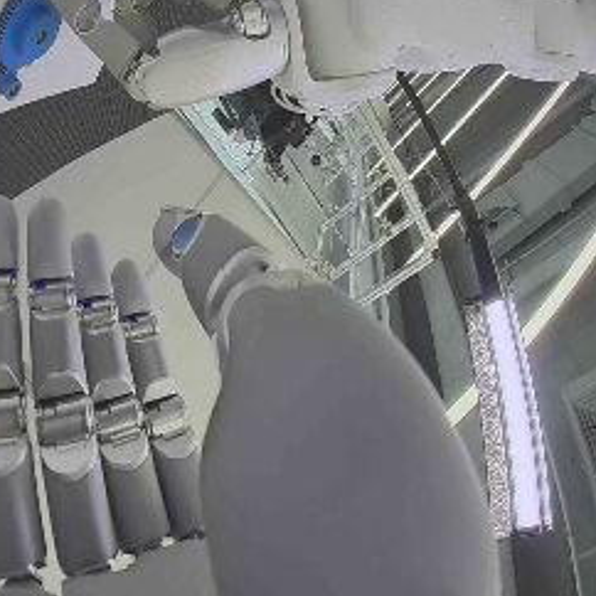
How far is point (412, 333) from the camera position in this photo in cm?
225.7

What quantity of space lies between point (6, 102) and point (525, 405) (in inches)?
30.26

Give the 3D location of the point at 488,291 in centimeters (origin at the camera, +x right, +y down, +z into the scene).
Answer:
(37.8, -1.6, 61.0)

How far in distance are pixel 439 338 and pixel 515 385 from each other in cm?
180.6

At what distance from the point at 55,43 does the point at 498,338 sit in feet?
2.367

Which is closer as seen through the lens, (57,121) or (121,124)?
(57,121)

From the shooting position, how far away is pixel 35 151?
0.310 m

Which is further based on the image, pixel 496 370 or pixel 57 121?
pixel 496 370

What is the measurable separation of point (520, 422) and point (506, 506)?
0.375 ft

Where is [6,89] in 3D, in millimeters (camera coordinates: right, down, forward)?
(-212, -137, 171)

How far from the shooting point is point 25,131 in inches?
10.35

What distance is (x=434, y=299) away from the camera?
2409 millimetres

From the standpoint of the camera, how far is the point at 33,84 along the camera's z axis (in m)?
0.223

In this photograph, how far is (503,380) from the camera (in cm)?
53.3

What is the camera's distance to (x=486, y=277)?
62.4cm

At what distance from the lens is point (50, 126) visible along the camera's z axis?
30.7cm

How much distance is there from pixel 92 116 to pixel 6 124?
0.186 m

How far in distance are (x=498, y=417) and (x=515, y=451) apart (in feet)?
0.184

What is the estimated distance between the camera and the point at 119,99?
43.8 cm

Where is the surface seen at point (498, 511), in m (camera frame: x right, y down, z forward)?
(0.333, 0.257, 0.443)
